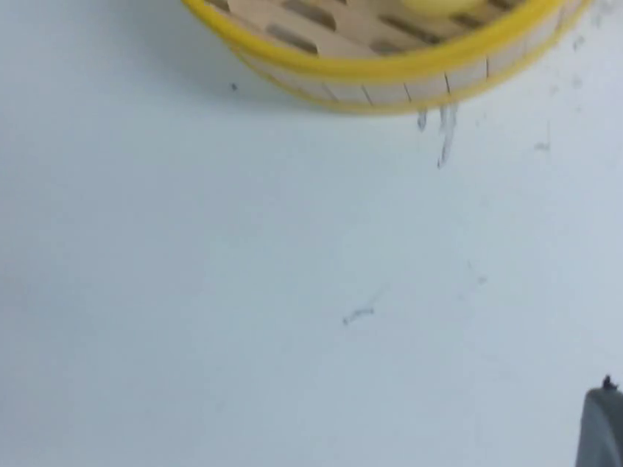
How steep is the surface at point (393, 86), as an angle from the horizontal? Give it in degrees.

88°

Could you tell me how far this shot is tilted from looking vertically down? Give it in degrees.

18°

